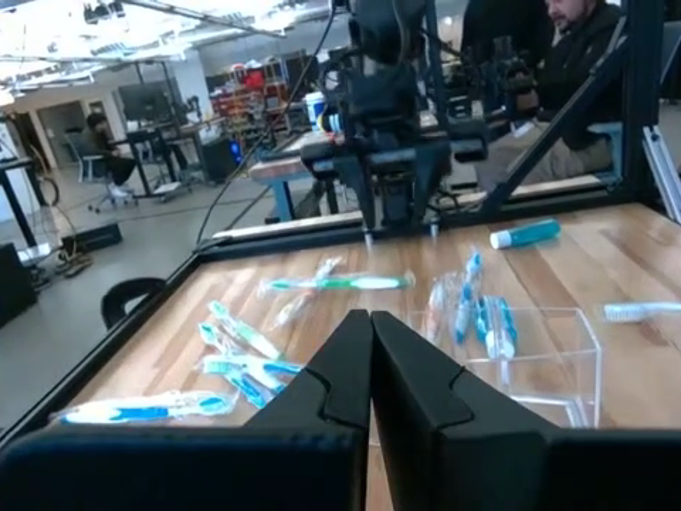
From where the picture was taken, the spot at pixel 434,412 is about 63 millimetres away.
From where the picture was taken, the spot at pixel 280,338 is about 536 millimetres away.
From where the picture was taken, the spot at pixel 126,314 is about 641 millimetres away.
